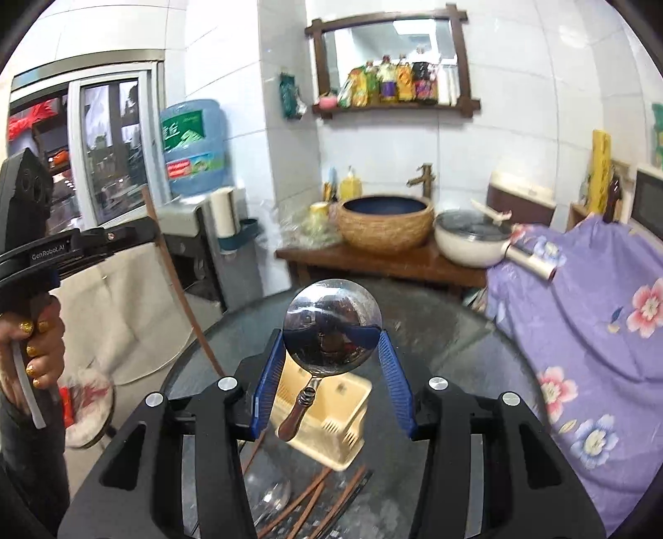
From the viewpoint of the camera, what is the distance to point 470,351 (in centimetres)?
46.9

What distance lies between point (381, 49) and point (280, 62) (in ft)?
1.54

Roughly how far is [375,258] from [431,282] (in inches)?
8.36

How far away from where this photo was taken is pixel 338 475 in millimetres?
285

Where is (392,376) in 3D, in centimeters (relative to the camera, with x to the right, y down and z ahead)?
(2.4, 4.2, 9.2)

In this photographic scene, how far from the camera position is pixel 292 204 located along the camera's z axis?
3.510ft

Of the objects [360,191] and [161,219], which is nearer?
[161,219]

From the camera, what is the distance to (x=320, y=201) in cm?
129.8

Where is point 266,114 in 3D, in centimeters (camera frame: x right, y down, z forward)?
(-24.8, -59.0, 83.0)

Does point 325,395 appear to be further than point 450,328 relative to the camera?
No

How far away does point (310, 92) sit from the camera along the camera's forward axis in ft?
3.45

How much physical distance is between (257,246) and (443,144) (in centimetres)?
96.4

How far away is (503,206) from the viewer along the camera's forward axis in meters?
0.77

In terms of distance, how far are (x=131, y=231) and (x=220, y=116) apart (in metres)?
0.97

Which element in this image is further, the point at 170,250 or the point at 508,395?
the point at 170,250

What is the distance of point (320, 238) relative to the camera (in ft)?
3.30

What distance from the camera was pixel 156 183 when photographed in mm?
948
